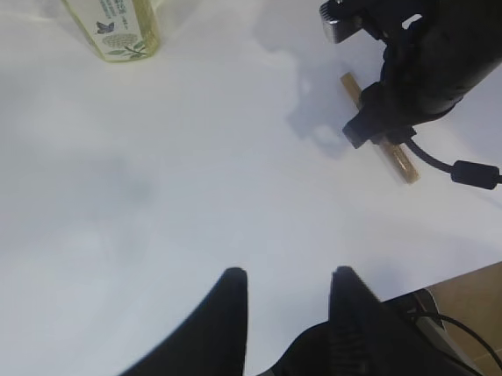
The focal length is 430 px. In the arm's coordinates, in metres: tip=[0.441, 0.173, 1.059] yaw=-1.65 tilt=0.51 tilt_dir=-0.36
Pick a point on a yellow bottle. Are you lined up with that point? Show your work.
Yellow bottle: at (116, 18)
Where the gripper would land: (237, 254)
Gap right in the picture: about -0.101 m
Gap up in the picture: about 0.184 m
Picture right, in the arm's axes = (cos(yaw), sin(yaw)) = (cos(-1.65), sin(-1.65)) = (-0.079, -0.997)
Picture up, in the arm's axes = (-sin(yaw), cos(yaw)) = (0.997, -0.079)
Move = gap right * picture right + gap up * picture up = -0.101 * (-0.079, -0.997) + 0.184 * (0.997, -0.079) = (0.191, 0.086) m
Target = tip + move = (0.441, 0.173) + (0.191, 0.086) = (0.632, 0.259) m
Distance to move = sqrt(0.191^2 + 0.086^2) = 0.209 m
Lined up (within 0.02 m)? 0.209 >= 0.02, so no
